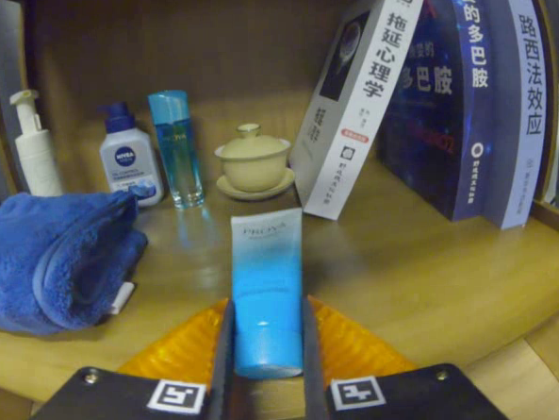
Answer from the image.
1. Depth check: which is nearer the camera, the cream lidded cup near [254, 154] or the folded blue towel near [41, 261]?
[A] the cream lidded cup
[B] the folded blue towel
[B] the folded blue towel
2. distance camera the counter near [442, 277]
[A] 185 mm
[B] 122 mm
[A] 185 mm
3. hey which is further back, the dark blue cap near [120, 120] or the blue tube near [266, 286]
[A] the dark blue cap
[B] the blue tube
[A] the dark blue cap
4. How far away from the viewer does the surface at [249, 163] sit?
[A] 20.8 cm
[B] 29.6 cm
[B] 29.6 cm
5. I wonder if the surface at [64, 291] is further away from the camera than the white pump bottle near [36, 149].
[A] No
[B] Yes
[A] No
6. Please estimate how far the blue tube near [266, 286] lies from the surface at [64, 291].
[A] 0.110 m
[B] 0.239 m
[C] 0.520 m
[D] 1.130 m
[A] 0.110 m
